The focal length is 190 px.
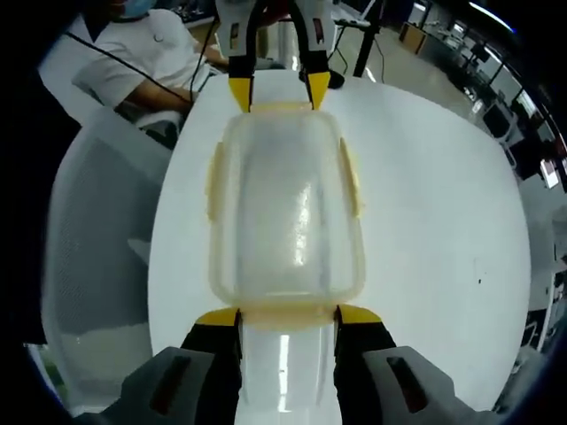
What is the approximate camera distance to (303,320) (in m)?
0.11

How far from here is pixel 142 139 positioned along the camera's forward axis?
22.6 cm

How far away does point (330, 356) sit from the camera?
18.6 centimetres

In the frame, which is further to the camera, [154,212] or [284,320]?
[154,212]

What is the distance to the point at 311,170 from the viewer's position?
0.20 m

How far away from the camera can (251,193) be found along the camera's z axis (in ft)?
0.66

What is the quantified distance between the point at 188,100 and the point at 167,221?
0.43 m

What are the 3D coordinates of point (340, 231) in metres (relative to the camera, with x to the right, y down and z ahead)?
(0.058, 0.015, 0.197)

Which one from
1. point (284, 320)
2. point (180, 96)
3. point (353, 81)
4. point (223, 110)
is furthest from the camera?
point (180, 96)

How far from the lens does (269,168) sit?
20.5 centimetres

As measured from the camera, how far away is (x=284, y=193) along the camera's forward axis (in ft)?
0.66

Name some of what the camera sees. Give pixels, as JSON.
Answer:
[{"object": "chair", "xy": [97, 221]}, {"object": "white shirt", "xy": [142, 53]}]

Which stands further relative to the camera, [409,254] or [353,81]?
[353,81]

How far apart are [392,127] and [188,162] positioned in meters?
0.38

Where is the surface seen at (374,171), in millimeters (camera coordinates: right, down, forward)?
(136, -72, 262)

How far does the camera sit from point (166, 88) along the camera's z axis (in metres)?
0.39

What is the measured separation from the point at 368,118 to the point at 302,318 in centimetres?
35.2

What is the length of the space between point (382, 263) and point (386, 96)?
381 millimetres
